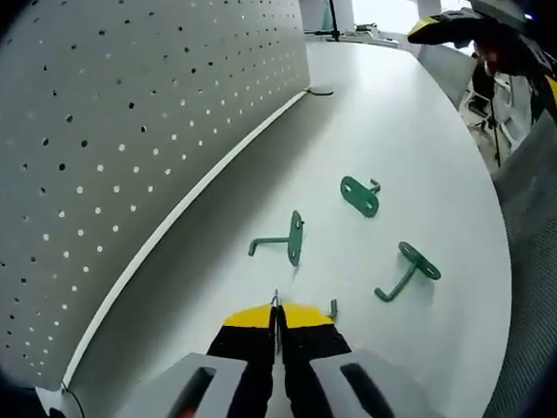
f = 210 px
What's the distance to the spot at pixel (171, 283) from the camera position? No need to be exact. 16 centimetres.
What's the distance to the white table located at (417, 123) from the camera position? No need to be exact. 27 centimetres.
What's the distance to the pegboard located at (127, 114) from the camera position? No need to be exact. 12 centimetres.
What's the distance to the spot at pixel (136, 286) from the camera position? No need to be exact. 16 centimetres.
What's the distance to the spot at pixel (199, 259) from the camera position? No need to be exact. 17 centimetres.
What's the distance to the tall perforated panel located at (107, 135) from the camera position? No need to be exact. 11 centimetres.
